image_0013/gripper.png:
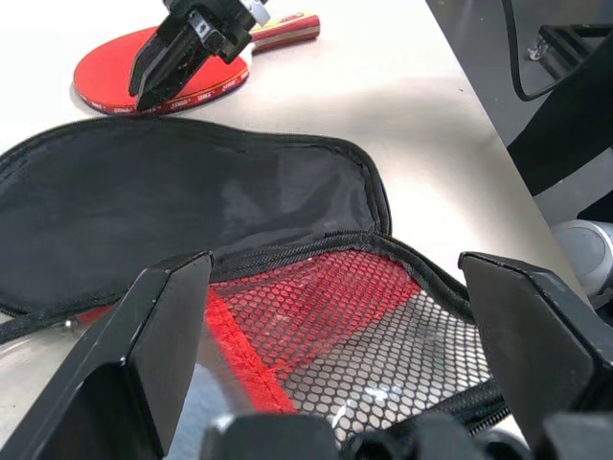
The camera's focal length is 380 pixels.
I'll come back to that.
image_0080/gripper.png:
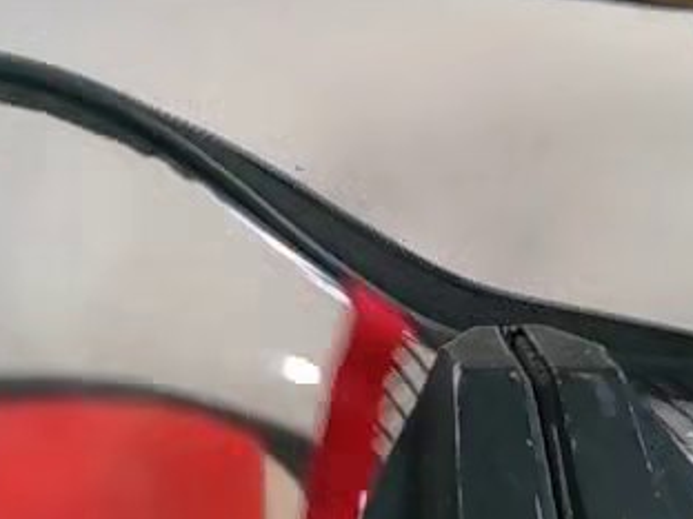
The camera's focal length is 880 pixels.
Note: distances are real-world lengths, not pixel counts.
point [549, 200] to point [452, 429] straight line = 35.3 cm
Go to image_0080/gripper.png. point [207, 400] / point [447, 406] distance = 19.1 cm
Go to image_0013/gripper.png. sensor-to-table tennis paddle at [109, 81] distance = 35.5 cm
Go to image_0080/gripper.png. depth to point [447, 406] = 7.4 cm
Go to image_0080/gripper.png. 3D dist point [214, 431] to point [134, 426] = 2.3 cm
